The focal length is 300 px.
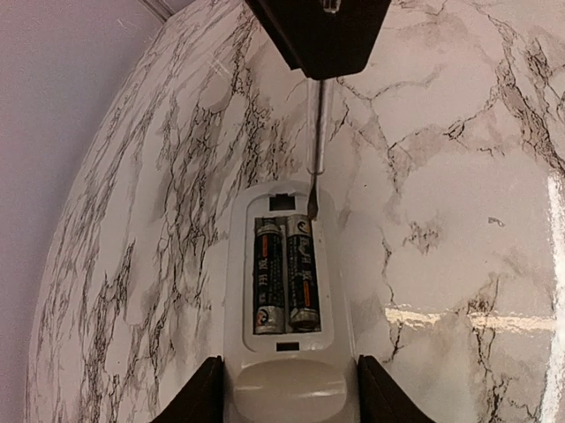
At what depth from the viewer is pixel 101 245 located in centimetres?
28.5

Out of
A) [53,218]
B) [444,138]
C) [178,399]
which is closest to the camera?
[178,399]

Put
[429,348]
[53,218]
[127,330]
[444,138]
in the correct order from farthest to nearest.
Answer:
[53,218] → [127,330] → [444,138] → [429,348]

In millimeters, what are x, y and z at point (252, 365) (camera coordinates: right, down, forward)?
(-10, 44, 81)

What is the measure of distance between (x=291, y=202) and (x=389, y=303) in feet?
0.203

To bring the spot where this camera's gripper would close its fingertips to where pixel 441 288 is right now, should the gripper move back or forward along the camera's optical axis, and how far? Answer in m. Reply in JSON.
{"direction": "forward", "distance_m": 0.020}

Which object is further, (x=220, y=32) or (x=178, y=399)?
(x=220, y=32)

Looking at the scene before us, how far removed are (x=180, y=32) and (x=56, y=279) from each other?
473 millimetres

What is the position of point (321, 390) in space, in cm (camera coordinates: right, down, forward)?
(1.0, 5.0, 7.6)

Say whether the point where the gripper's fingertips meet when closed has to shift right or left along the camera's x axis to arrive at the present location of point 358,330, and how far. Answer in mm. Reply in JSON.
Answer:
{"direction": "right", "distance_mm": 31}

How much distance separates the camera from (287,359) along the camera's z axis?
82 mm

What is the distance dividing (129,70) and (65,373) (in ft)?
1.967

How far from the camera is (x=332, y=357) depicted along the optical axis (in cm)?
8.3

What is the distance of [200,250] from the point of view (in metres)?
0.196

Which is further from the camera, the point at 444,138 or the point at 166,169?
the point at 166,169

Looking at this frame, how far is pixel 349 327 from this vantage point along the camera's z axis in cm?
9.5

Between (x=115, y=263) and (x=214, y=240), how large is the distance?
13.9 cm

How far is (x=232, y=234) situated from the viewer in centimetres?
11.5

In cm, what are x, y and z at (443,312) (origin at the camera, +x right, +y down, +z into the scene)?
(6.5, 3.9, 10.9)

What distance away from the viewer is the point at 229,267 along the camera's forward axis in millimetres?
108

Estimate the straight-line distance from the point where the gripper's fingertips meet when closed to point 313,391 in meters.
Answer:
0.019

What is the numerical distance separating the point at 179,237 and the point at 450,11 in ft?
0.881

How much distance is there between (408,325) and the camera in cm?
11.4

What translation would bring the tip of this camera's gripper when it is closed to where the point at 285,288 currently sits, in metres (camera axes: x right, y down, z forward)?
(-0.002, -0.030, 0.003)

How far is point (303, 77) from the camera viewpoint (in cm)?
21.1

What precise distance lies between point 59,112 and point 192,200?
470 millimetres

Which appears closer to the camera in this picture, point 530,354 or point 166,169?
point 530,354
